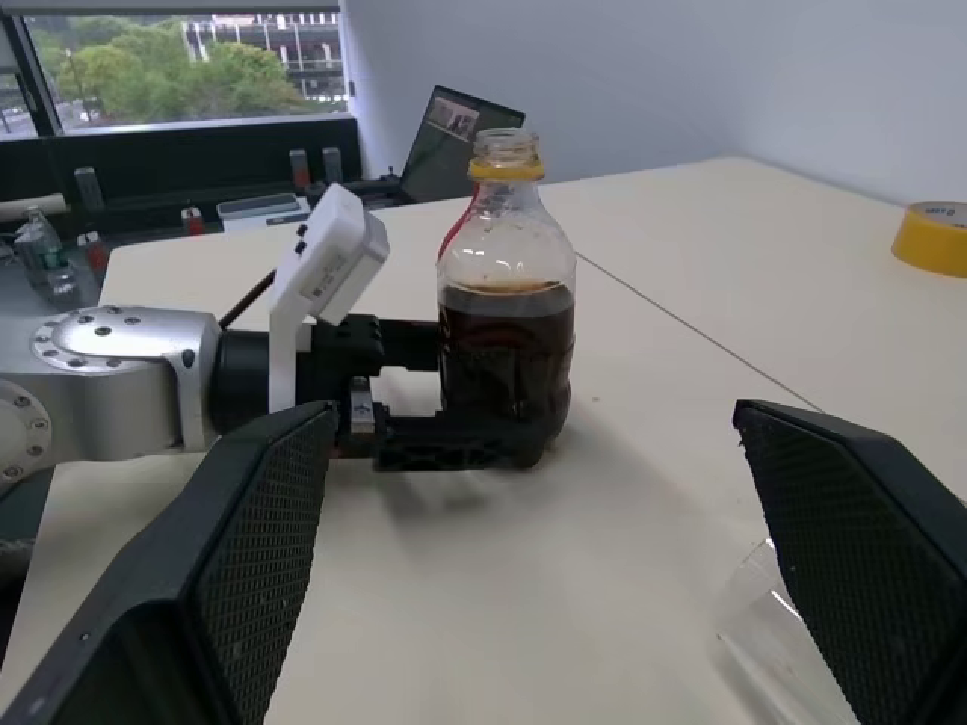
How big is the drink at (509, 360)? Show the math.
Real size ≈ 6.1 cm
Opposite edges: (441, 360), (570, 360)
Size in pixels = 570 - 441 = 129 px
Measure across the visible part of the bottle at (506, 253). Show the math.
Real size ≈ 12.8 cm
Opposite edges: (506, 130), (506, 417)
Size in pixels = 417 - 130 = 287 px
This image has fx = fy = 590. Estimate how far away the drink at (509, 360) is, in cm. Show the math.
Depth = focal length × real size / size in pixels = 590 × 6.1 / 129 = 27.9 cm
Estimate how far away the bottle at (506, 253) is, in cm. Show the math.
Depth = focal length × real size / size in pixels = 590 × 12.8 / 287 = 26.3 cm
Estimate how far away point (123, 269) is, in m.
0.508
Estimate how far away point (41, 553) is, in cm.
24.8
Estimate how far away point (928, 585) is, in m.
0.061
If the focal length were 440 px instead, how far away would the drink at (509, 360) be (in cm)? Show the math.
Depth = focal length × real size / size in pixels = 440 × 6.1 / 129 = 20.8 cm
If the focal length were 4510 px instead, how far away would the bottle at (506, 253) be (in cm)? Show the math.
Depth = focal length × real size / size in pixels = 4510 × 12.8 / 287 = 201.1 cm
